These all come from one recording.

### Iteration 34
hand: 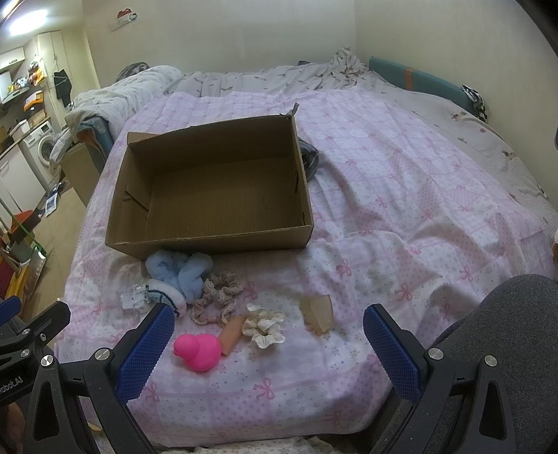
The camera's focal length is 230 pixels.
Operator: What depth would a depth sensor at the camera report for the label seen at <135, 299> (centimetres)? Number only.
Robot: 27.0

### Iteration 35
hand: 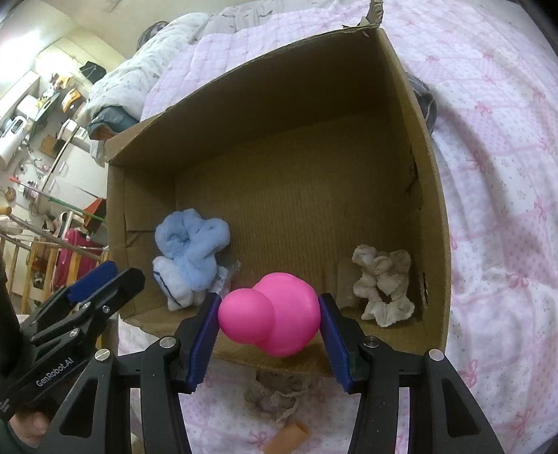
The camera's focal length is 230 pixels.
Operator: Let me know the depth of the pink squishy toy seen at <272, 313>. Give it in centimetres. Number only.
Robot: 9.7
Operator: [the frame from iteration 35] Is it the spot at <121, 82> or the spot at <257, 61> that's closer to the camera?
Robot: spot at <257, 61>
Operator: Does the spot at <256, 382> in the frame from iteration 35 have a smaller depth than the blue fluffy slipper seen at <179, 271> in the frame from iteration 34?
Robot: Yes.
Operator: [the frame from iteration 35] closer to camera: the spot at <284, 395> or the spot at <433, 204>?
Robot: spot at <433, 204>
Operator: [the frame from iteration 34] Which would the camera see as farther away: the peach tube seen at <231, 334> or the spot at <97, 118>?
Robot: spot at <97, 118>
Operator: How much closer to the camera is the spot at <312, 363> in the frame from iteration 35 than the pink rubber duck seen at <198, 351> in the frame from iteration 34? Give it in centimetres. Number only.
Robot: 9.0
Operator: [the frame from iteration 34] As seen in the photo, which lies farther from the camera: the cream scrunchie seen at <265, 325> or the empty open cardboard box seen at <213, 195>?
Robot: empty open cardboard box
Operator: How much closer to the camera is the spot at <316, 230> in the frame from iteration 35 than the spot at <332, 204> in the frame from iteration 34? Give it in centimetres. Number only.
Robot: 20.1
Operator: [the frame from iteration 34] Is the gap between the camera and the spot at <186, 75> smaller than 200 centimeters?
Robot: Yes.
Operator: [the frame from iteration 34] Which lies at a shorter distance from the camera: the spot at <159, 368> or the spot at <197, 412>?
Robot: spot at <197, 412>
